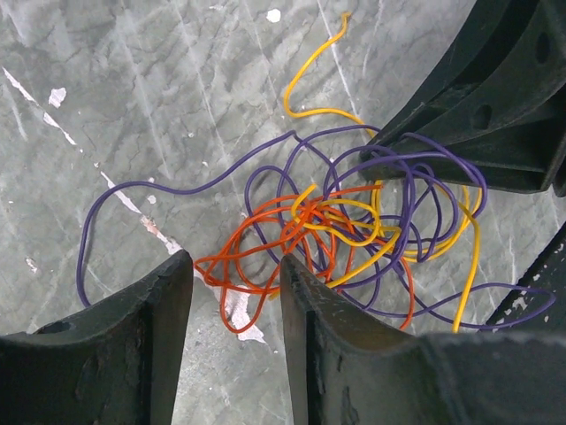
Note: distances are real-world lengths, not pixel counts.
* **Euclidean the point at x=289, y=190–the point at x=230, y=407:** 115 millimeters
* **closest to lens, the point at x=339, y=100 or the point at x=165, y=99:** the point at x=165, y=99
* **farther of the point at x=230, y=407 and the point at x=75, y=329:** the point at x=230, y=407
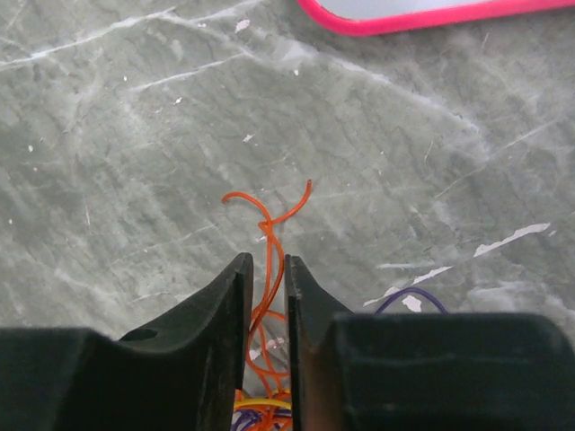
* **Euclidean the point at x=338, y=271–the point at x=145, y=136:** 113 millimeters
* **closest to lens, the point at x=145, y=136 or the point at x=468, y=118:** the point at x=468, y=118
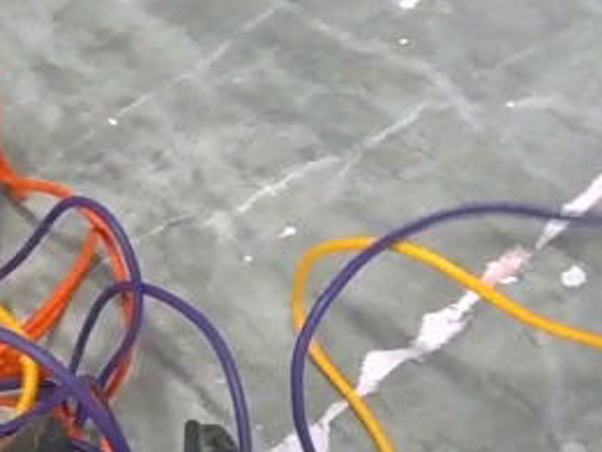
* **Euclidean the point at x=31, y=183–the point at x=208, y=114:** 38 millimeters
